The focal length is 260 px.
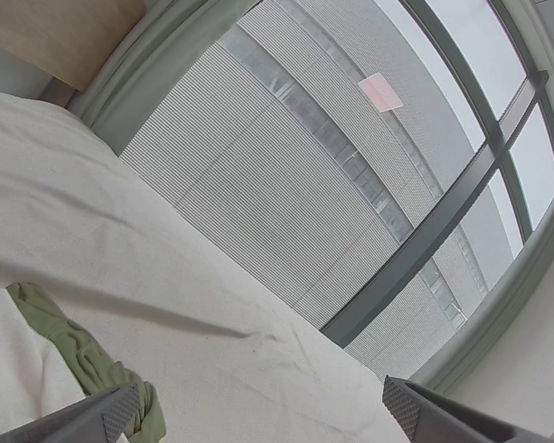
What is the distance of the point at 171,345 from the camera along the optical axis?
0.947ft

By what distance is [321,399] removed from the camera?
0.490 metres

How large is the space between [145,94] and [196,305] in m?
0.784

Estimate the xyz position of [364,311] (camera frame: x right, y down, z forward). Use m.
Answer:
(0.466, 0.458, 1.291)

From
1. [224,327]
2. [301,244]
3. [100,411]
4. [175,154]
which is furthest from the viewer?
[301,244]

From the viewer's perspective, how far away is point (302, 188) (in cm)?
117.3

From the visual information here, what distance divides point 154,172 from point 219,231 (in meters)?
0.360

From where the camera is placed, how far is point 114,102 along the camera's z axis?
0.791 metres

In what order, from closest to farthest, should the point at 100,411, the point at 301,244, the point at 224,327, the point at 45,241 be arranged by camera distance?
the point at 100,411 → the point at 45,241 → the point at 224,327 → the point at 301,244

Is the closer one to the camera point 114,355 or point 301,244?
point 114,355

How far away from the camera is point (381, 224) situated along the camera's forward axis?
1.334 meters

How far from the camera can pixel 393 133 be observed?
1250 mm

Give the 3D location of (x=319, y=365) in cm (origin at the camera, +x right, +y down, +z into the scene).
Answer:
(12.9, 41.4, 68.8)

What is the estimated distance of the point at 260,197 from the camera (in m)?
1.125

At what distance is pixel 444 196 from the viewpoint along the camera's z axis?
55.79 inches

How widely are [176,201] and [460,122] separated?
1.619 metres

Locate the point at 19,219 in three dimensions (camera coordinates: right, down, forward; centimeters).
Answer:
(-29.4, -1.1, 22.0)

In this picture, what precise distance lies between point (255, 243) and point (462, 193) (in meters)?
1.200

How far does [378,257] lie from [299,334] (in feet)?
2.479

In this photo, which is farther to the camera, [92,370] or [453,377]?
[453,377]

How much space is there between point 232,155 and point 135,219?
613 mm

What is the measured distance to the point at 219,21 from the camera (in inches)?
31.72

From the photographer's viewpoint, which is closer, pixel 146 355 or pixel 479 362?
pixel 146 355
